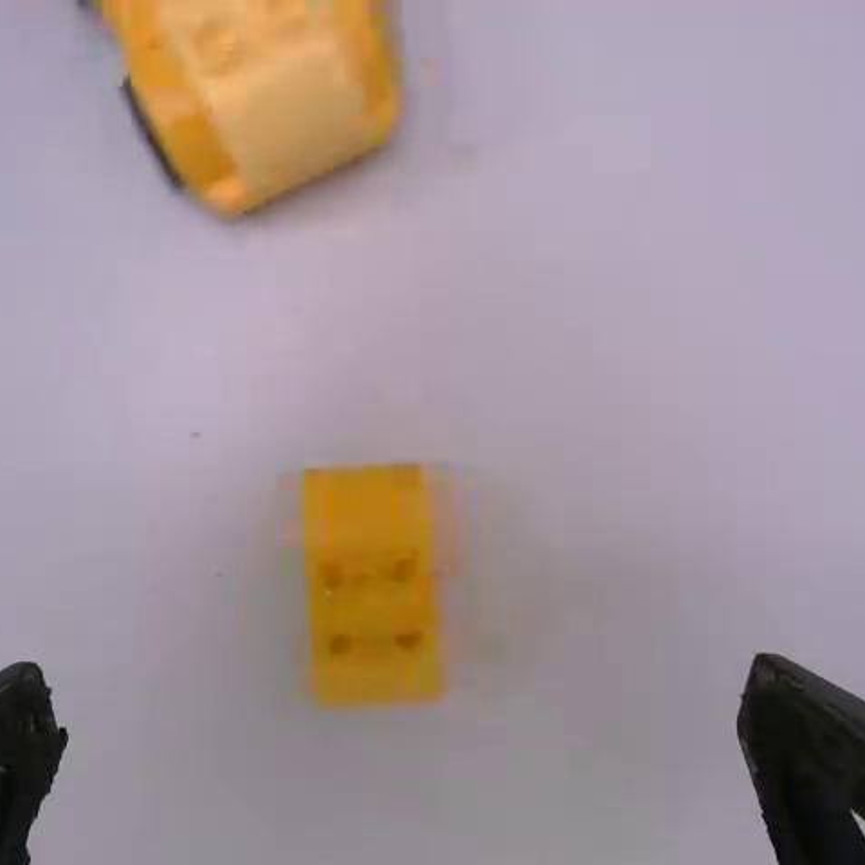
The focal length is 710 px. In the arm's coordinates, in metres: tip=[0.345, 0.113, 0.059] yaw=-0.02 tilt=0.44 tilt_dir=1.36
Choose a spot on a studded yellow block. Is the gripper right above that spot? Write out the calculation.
Studded yellow block: at (368, 539)
Where the gripper would land: (371, 583)
Error right in the picture ≈ -0.001 m
Error up in the picture ≈ 0.010 m
Picture right, in the arm's axes = (cos(yaw), sin(yaw)) = (cos(-0.02), sin(-0.02)) = (1.000, -0.020)
Picture up, in the arm's axes = (-sin(yaw), cos(yaw)) = (0.020, 1.000)
Move = error right * picture right + error up * picture up = -0.001 * (1.000, -0.020) + 0.010 * (0.020, 1.000) = (-0.001, 0.010) m
Target = tip + move = (0.345, 0.113) + (-0.001, 0.010) = (0.344, 0.123) m
Distance to move = sqrt((-0.001)^2 + 0.010^2) = 0.010 m
Lined up (within 0.02 m)? 0.010 < 0.02, so yes
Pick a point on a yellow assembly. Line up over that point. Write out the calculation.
Yellow assembly: at (256, 94)
Where the gripper would land: (371, 583)
Error right in the picture ≈ -0.024 m
Error up in the picture ≈ 0.106 m
Picture right, in the arm's axes = (cos(yaw), sin(yaw)) = (cos(-0.02), sin(-0.02)) = (1.000, -0.020)
Picture up, in the arm's axes = (-sin(yaw), cos(yaw)) = (0.020, 1.000)
Move = error right * picture right + error up * picture up = -0.024 * (1.000, -0.020) + 0.106 * (0.020, 1.000) = (-0.022, 0.106) m
Target = tip + move = (0.345, 0.113) + (-0.022, 0.106) = (0.323, 0.219) m
Distance to move = sqrt((-0.022)^2 + 0.106^2) = 0.108 m
Already lined up (within 0.02 m)? 0.108 >= 0.02, so no
